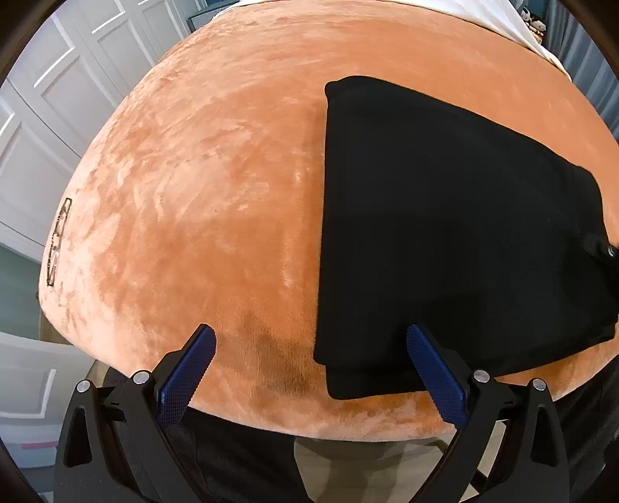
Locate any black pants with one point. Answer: 444,213
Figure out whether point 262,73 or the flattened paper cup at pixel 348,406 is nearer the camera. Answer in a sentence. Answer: There isn't a flattened paper cup in this view.
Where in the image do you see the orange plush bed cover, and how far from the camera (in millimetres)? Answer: 193,193, 185 mm
